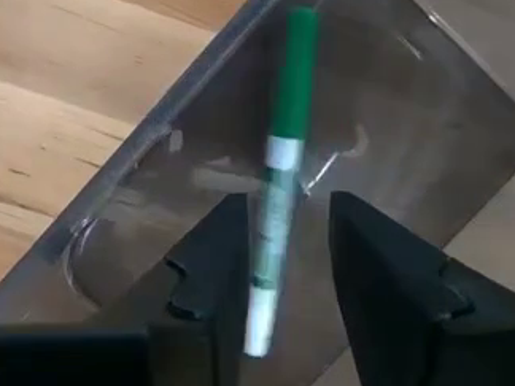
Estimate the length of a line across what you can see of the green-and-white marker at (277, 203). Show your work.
True size ≈ 13.5 cm
Edges: (255, 355), (306, 8)
Apparent size = sqrt((306 - 255)^2 + (355 - 8)^2) = 351 px
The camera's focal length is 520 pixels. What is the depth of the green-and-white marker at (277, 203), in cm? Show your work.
Depth = focal length * true size / apparent size = 520 * 13.5 / 351 = 20.0 cm
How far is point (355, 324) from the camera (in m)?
0.09
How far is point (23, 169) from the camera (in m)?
0.20
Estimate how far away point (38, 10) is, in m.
0.19
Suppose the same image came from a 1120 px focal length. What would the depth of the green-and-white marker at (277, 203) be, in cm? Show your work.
Depth = focal length * true size / apparent size = 1120 * 13.5 / 351 = 43.1 cm
